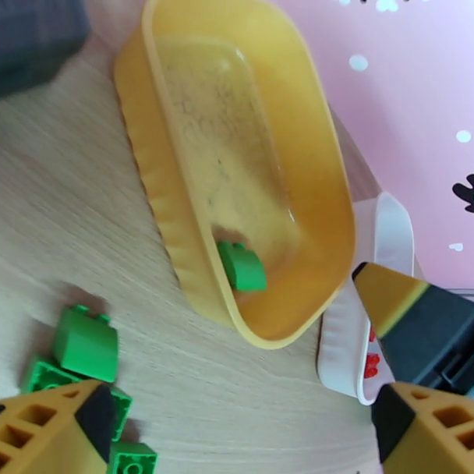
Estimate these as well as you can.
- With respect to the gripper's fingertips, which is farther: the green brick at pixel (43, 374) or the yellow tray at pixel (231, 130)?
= yellow tray
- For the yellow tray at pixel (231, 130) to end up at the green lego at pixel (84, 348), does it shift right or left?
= left
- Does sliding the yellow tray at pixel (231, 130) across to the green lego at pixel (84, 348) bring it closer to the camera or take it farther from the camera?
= closer
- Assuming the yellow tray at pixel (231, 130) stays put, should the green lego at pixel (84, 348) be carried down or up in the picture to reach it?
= up
